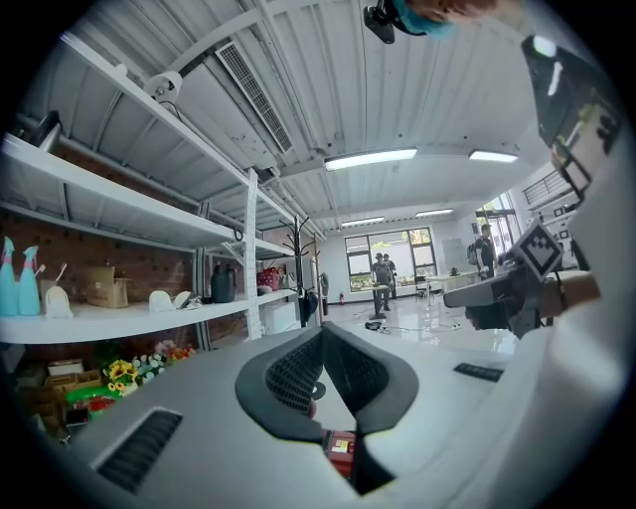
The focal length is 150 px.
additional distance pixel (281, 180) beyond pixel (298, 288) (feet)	2.7
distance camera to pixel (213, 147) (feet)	3.7
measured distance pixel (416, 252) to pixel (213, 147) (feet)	20.6
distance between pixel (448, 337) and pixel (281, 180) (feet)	11.4
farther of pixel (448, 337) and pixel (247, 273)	pixel (448, 337)
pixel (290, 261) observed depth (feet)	9.1
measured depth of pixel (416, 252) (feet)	16.8
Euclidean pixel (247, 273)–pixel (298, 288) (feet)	1.8
